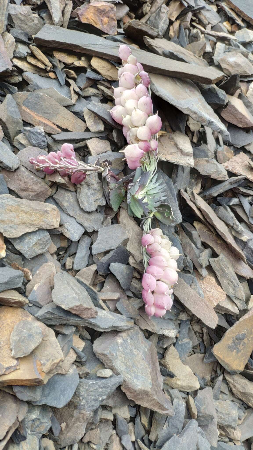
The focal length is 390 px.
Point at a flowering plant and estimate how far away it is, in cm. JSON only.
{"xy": [138, 182], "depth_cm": 42.8}
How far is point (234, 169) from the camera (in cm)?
53.2
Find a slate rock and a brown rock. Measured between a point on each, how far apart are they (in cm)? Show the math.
Slate rock: at (76, 320), depth: about 37.5 cm
Brown rock: at (134, 367), depth: about 39.4 cm
Offset across the image: about 7.6 cm
Depth offset = 39.4 - 37.5 = 1.9 cm
Distance = sqrt(offset across the image^2 + depth offset^2) = sqrt(7.6^2 + 1.9^2) = 7.8 cm
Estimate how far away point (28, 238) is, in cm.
40.0
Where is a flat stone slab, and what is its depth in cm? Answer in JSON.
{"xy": [112, 54], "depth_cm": 49.5}
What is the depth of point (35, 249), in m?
0.40
